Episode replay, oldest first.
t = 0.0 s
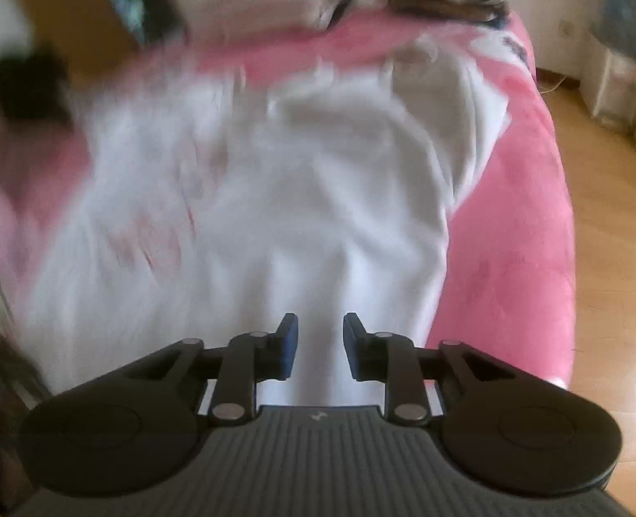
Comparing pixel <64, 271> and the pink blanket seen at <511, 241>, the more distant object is pixel <64, 271>.
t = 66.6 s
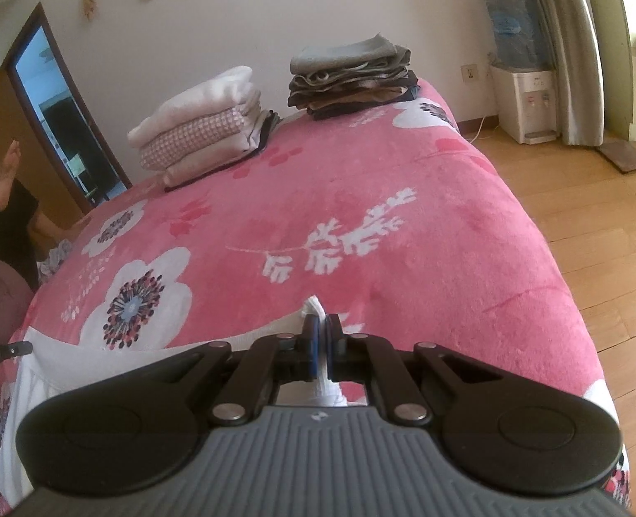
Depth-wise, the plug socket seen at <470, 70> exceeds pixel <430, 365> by 112.2 cm.
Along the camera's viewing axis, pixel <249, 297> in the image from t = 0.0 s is 16.7 cm out.
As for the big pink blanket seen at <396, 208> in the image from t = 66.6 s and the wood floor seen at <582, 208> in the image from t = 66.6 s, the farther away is the wood floor.
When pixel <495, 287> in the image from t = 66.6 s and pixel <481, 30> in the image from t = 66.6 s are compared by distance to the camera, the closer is pixel <495, 287> in the image from t = 66.6 s.
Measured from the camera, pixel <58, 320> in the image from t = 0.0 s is 18.2 cm away.
